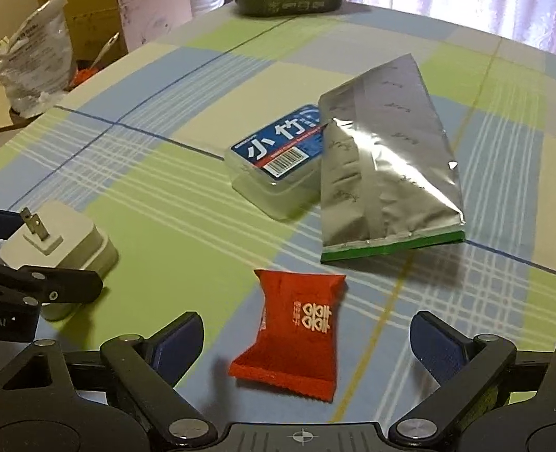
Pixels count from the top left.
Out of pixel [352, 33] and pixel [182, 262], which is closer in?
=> pixel [182, 262]
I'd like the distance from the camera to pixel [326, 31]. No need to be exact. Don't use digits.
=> forty-seven centimetres
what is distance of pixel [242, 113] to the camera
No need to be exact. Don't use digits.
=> thirty-three centimetres
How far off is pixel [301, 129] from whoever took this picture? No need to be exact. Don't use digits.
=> twenty-six centimetres
